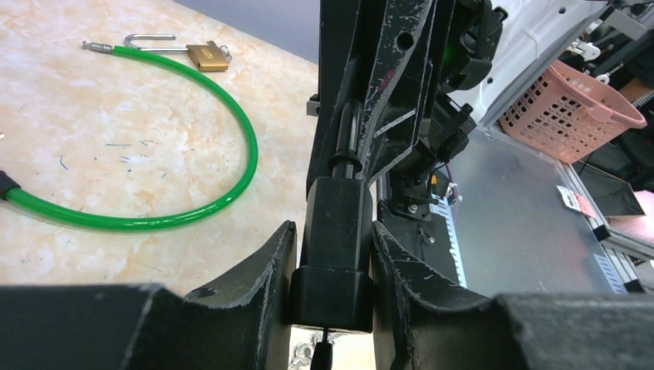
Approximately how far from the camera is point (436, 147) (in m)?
0.461

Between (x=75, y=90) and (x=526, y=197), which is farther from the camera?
(x=526, y=197)

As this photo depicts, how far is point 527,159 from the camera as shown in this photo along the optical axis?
31.30 inches

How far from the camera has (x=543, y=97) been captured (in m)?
0.750

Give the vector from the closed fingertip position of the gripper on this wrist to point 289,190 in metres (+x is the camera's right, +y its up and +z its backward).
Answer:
(-0.056, 0.012, -0.286)

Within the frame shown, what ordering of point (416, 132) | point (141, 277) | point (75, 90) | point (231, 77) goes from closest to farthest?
point (416, 132), point (141, 277), point (75, 90), point (231, 77)

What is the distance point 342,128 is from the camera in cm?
14.1

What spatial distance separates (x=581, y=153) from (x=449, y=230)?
587mm

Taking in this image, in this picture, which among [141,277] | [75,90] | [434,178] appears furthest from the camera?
[434,178]

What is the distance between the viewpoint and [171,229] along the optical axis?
337 mm

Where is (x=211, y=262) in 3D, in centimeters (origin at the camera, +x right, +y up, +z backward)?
(-12.1, -7.8, -33.3)

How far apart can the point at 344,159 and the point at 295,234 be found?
35 millimetres

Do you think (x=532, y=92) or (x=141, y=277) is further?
(x=532, y=92)

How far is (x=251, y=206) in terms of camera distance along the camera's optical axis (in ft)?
1.297

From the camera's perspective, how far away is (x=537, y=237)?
1.957 feet

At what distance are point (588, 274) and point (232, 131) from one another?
0.650m

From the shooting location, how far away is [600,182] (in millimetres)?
2901

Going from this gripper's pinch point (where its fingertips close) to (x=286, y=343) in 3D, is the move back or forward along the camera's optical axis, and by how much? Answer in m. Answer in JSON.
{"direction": "back", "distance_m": 0.035}

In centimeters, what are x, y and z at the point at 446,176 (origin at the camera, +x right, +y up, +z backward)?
(20.2, 1.4, -59.2)

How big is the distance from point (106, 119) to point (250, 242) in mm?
225

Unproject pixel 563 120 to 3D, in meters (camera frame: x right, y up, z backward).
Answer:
(0.539, 0.150, -0.770)

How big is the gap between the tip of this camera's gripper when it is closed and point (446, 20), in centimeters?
12.9

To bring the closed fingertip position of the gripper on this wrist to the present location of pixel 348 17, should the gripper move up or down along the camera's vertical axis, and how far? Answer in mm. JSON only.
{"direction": "up", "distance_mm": 98}

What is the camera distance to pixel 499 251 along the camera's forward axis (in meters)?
0.528

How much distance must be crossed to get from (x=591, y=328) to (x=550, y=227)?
2.388 ft

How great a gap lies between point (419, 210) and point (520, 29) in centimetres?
26.6

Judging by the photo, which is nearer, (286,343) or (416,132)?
(286,343)
